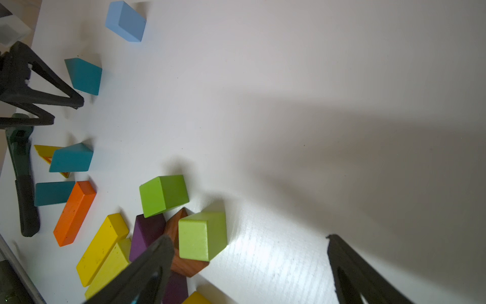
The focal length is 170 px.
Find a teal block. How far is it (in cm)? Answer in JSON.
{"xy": [85, 73], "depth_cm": 24.2}
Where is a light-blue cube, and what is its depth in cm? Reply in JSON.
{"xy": [125, 21], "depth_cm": 21.1}
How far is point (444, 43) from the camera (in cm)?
11.6
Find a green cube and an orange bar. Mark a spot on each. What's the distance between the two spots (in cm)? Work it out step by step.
Green cube: at (203, 240), depth ≈ 13.6 cm
Orange bar: at (83, 193), depth ≈ 22.8 cm
Offset across the image ≈ 18.3 cm
Depth offset = 22.8 - 13.6 = 9.2 cm
Total distance = sqrt(offset across the image^2 + depth offset^2) = sqrt(18.3^2 + 9.2^2) = 20.5 cm
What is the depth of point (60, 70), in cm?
30.0
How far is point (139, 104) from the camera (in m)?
0.219
